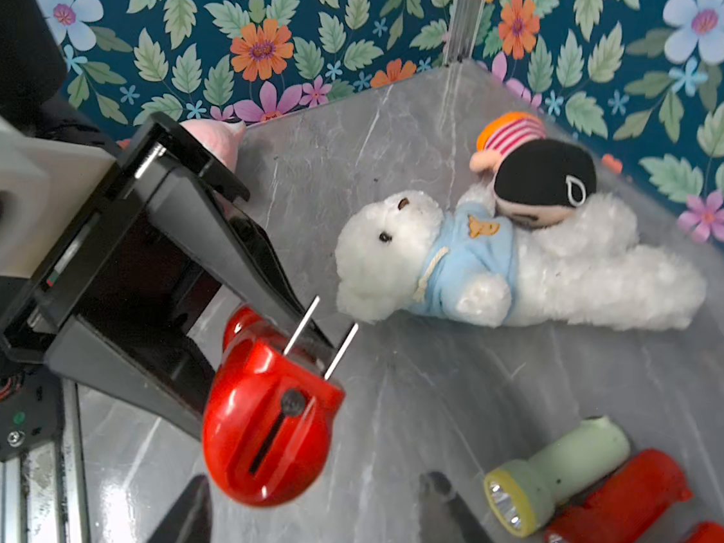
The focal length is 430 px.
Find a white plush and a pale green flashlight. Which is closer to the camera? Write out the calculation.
White plush: pixel (590, 278), depth: about 36.7 cm
Pale green flashlight: pixel (535, 484), depth: about 33.2 cm
Compare the depths: 33.2 < 36.7
Answer: pale green flashlight
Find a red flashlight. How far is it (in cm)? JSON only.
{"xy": [590, 535], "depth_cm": 31.1}
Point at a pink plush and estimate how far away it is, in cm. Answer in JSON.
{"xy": [222, 136], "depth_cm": 54.1}
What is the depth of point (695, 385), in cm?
41.2
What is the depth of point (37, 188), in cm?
10.5
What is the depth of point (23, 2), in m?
0.164
